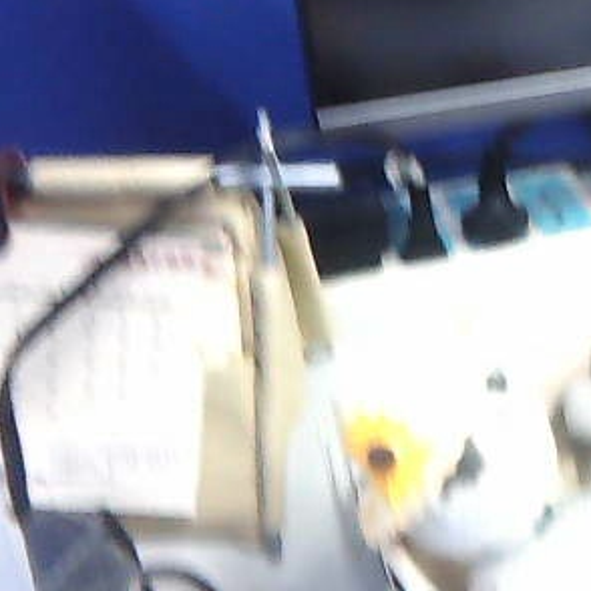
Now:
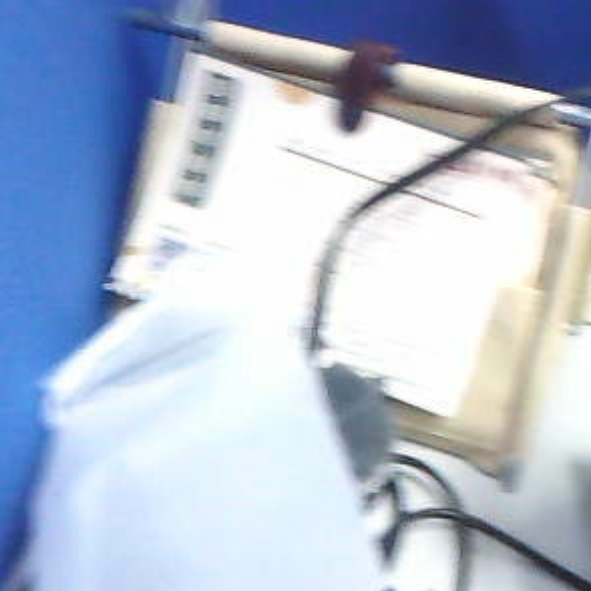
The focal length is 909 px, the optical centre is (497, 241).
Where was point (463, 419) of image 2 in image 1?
[208, 511]
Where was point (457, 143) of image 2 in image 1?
[114, 240]
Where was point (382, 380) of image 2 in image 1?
[108, 504]
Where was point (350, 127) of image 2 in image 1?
out of view
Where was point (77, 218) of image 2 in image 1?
out of view
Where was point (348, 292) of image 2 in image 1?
[48, 419]
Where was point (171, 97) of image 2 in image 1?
out of view
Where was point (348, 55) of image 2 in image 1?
out of view
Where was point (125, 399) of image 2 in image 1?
out of view
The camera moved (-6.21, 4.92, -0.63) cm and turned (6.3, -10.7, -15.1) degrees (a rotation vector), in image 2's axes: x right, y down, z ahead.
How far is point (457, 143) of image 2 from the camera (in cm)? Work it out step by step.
In image 1: (114, 240)
Lens distortion: small
Without the rotation = (114, 240) rotated by (-6.3, 10.7, 15.1) degrees = (299, 264)
Parallax in x = 299 - 457 = -158 px
Pixels from centre = 299 - 497 = -198 px
Depth = (focal length * move right - pixels from centre * move ahead) / parallax = (909 * (-6.21) - (-198) * (-0.63)) / (-158) = (-5644.89 - 124.74) / (-158) = -5769.63 / (-158) = 36.5 cm
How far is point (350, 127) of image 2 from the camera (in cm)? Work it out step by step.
In image 1: out of view, so can't triangulate
Depth ≈ 38.5 cm
